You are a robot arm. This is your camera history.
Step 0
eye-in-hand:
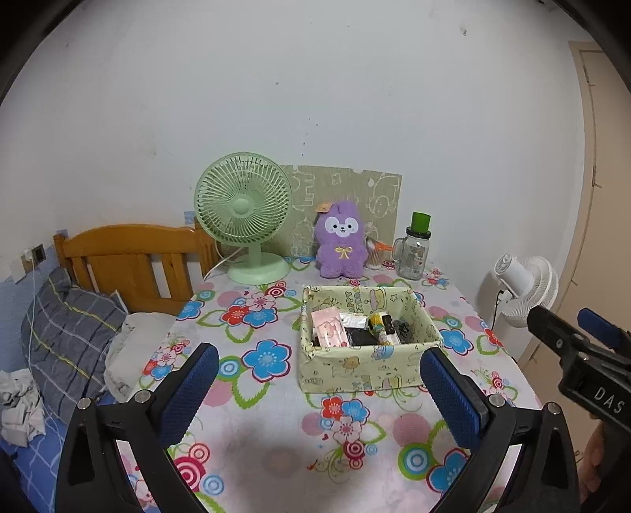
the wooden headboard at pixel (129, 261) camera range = 71 cm
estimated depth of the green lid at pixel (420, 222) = 60 cm
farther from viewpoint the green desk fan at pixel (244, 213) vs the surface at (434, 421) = the green desk fan at pixel (244, 213)
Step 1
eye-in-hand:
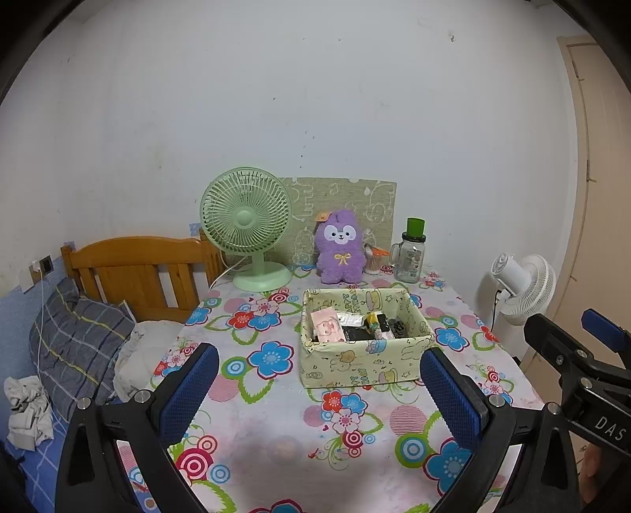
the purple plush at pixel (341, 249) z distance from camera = 67 cm
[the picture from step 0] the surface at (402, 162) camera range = 65 cm
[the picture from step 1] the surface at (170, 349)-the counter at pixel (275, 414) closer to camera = the counter at pixel (275, 414)
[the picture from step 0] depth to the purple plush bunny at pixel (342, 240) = 63 cm
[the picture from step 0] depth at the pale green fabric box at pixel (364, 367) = 29 cm
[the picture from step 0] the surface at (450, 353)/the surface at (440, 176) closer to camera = the surface at (450, 353)
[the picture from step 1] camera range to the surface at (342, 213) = 72 cm
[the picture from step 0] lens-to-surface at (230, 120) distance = 57 cm
